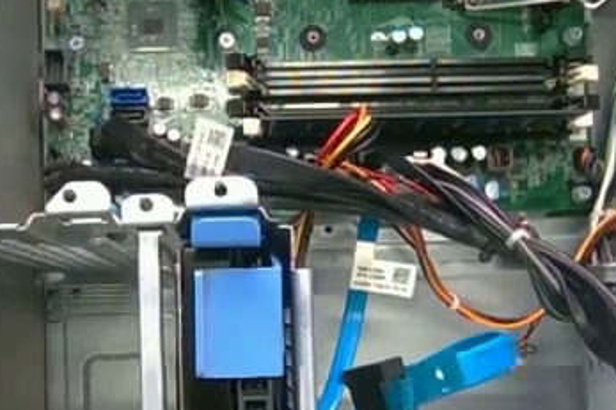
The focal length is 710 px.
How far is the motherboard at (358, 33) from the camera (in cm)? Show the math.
Physical span ~ 24.3 cm
Edges: (45, 33), (586, 33)
Span in the image = 586 - 45 = 541 px
Distance = focal length * physical span / span in the image = 710 * 24.3 / 541 = 31.9 cm
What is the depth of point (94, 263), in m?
0.29
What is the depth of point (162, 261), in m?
0.17
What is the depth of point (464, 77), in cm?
30.5
